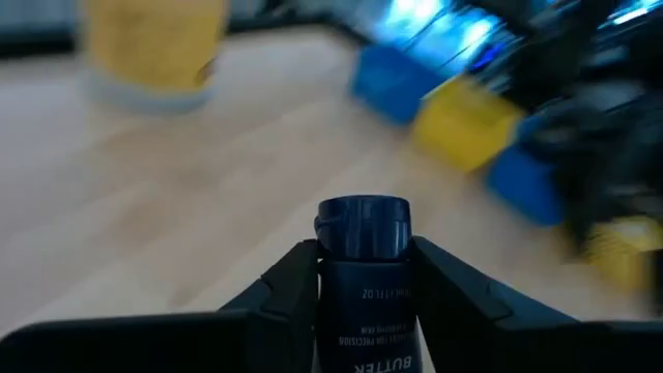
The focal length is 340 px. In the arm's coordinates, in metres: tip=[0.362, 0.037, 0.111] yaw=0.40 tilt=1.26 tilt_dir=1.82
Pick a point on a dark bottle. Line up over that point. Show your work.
Dark bottle: at (367, 319)
Where the gripper would land: (365, 248)
Error right in the image ≈ -0.003 m
Error up in the image ≈ -0.027 m
Image right, in the arm's axes = (cos(yaw), sin(yaw)) = (cos(0.40), sin(0.40)) = (0.921, 0.389)
Image up, in the arm's axes = (-sin(yaw), cos(yaw)) = (-0.389, 0.921)
Move = error right × image right + error up × image up = -0.003 × (0.921, 0.389) + (-0.027) × (-0.389, 0.921) = (0.008, -0.026) m
Target = tip + move = (0.362, 0.037) + (0.008, -0.026) = (0.370, 0.011) m
Distance to move = √(0.008² + (-0.026)²) = 0.027 m
Lined up before moving (within 0.02 m)? 0.027 ≥ 0.02, so no
